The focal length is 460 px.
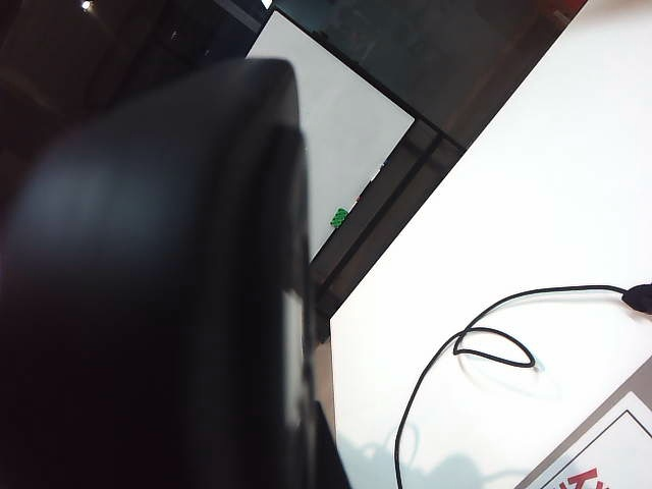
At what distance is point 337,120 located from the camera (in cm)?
205.1

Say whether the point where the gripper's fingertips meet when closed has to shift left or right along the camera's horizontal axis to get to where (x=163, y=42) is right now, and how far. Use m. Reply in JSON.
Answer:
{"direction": "left", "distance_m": 1.057}

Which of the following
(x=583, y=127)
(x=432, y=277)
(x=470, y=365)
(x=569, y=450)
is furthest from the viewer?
(x=432, y=277)

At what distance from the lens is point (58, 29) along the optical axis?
2877mm

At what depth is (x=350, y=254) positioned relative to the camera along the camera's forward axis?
112.07 inches

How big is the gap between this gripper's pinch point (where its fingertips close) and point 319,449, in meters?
0.015

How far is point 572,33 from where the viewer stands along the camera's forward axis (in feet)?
2.230

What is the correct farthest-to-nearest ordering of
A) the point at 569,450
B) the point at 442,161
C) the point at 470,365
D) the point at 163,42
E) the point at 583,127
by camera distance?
1. the point at 163,42
2. the point at 442,161
3. the point at 583,127
4. the point at 470,365
5. the point at 569,450

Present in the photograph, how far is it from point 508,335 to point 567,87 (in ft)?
1.195

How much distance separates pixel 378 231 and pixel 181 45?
5.638ft

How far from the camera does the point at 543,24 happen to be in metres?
2.844

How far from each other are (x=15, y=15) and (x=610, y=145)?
11.475ft

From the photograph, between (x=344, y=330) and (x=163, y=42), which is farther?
(x=163, y=42)

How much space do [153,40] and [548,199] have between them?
3.072m

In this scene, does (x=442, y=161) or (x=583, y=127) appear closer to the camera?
(x=583, y=127)

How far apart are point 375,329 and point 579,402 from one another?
37.4 centimetres

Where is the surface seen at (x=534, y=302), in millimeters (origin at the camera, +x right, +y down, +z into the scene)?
(176, 51, 405)

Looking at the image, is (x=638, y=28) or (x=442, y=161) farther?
(x=442, y=161)

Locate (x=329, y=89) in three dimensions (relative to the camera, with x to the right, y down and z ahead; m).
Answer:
(-0.010, -0.668, 2.015)

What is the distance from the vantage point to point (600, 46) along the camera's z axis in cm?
57.5

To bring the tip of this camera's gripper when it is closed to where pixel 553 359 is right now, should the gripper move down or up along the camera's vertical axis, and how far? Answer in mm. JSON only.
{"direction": "down", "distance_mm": 50}

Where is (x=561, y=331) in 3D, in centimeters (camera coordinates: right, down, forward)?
(17.6, 6.8, 35.7)

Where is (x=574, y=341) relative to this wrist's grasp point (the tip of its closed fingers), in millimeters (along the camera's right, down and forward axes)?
(186, 35, 245)

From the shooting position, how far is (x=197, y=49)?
296.1 cm

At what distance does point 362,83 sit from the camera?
2022 millimetres

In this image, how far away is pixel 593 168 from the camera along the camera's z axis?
44.3cm

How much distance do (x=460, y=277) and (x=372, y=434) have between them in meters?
0.202
